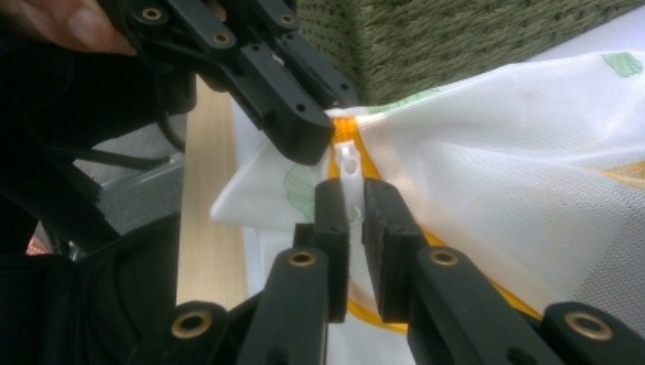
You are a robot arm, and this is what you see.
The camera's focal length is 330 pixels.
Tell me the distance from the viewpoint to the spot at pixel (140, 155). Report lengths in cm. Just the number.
135.6
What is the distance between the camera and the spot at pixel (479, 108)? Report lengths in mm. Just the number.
121
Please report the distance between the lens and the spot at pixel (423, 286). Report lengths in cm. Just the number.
6.4
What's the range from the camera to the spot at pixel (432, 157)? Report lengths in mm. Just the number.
127
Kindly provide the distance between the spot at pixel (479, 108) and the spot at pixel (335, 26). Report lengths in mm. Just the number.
139
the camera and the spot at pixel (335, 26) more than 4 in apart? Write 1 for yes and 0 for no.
1
